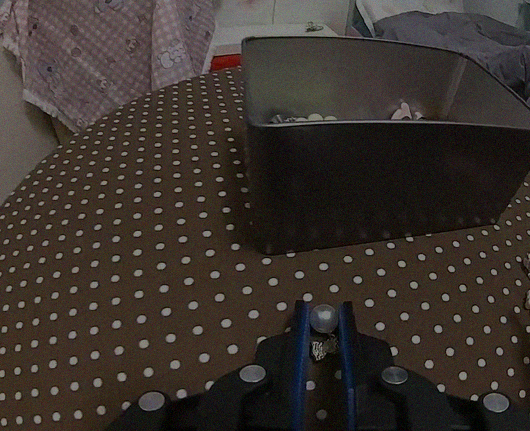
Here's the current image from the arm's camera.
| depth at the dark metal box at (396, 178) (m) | 0.12 |
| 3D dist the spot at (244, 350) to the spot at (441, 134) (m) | 0.11 |
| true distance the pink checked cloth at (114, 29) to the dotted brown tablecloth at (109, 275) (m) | 0.82 |
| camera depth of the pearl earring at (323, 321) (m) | 0.11 |
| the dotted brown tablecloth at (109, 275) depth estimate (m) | 0.14 |
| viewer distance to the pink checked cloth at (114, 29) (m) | 0.70 |
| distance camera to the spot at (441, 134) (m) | 0.11 |
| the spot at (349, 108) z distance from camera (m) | 0.20 |
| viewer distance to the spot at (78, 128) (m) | 0.87 |
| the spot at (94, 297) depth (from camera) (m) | 0.13 |
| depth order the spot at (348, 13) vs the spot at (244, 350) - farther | spot at (348, 13) |
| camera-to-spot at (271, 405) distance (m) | 0.07 |
